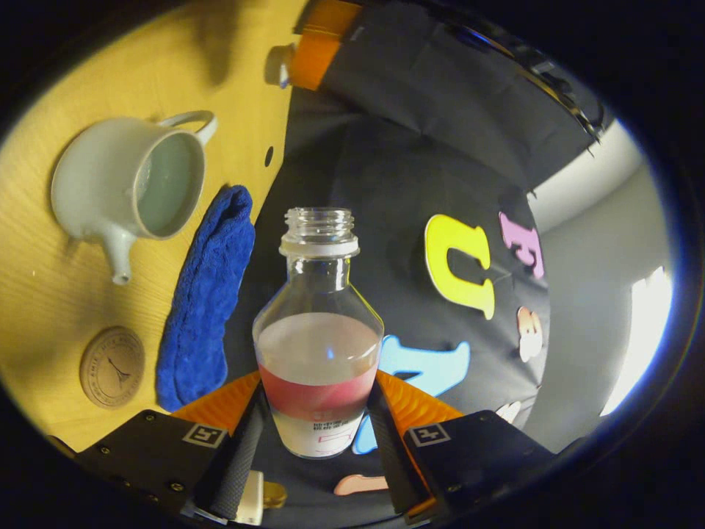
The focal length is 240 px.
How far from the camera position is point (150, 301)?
0.155 metres

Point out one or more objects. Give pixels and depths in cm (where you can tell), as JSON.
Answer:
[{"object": "round coaster", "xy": [112, 367]}, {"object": "teapot", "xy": [128, 191], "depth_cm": 4.7}, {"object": "blue towel", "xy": [205, 301], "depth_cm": 24.2}, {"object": "bottle", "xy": [317, 345], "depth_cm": 7.7}]

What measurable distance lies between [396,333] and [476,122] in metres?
0.959

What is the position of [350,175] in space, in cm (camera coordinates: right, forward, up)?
(0.2, 63.3, 28.8)

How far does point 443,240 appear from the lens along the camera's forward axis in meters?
0.645

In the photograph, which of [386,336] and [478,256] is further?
[478,256]

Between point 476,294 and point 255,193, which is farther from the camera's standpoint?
point 476,294

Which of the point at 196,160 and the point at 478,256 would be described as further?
the point at 478,256

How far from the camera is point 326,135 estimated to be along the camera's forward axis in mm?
595

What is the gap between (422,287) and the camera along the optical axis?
0.560 m

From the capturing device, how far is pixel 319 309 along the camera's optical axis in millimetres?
84

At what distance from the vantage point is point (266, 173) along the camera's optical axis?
49.7 centimetres

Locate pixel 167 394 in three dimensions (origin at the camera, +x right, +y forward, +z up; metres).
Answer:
(-0.195, 0.156, -0.164)

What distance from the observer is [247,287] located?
0.442 meters

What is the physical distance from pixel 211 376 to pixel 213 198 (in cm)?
26.9

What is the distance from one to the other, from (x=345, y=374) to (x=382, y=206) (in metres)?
0.605

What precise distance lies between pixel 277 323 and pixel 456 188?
0.842 metres

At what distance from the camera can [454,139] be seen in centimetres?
71.3
